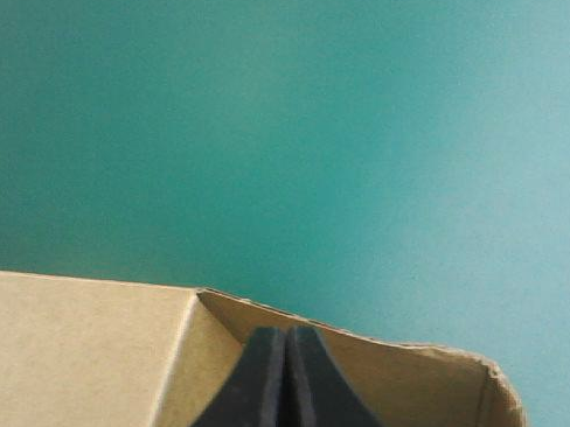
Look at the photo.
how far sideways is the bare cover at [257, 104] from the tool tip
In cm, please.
left by 1.8cm

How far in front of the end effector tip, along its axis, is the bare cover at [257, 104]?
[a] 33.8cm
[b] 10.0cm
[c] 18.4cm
a

